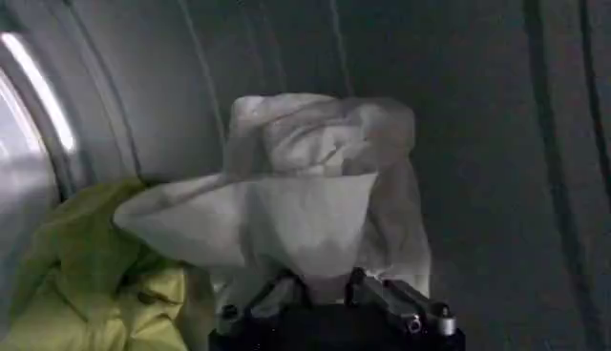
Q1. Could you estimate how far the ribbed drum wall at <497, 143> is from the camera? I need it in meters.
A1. I'd say 0.186 m.

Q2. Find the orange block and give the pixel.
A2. No orange block in view, so I can't say.

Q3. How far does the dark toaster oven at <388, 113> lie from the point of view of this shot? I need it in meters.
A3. I can't find the dark toaster oven in this picture.

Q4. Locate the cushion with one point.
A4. I can't tell, because I don't see any cushion.

